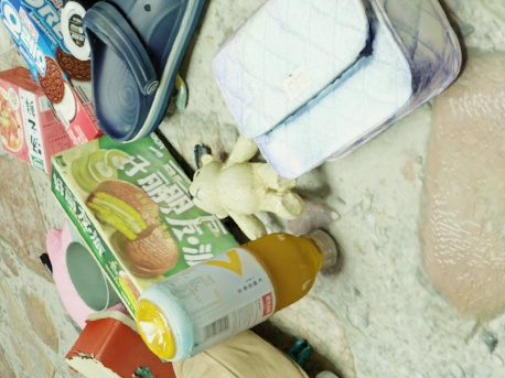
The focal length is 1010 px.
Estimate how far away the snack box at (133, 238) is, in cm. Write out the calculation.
Edge pixels: (91, 141), (179, 271)
Physical size ≈ 15.7 cm
Apparent size = √((179 - 91)² + (271 - 141)²) = 157 px
Depth = focal length · physical size / apparent size = 1010 · 15.7 / 157 = 101.0 cm
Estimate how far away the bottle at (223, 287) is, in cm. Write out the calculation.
Edge pixels: (141, 336), (334, 242)
Physical size ≈ 18.2 cm
Apparent size = √((334 - 141)² + (336 - 242)²) = 215 px
Depth = focal length · physical size / apparent size = 1010 · 18.2 / 215 = 85.5 cm
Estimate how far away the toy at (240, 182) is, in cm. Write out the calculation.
Edge pixels: (204, 145), (282, 219)
Physical size ≈ 9.7 cm
Apparent size = √((282 - 204)² + (219 - 145)²) = 108 px
Depth = focal length · physical size / apparent size = 1010 · 9.7 / 108 = 90.7 cm
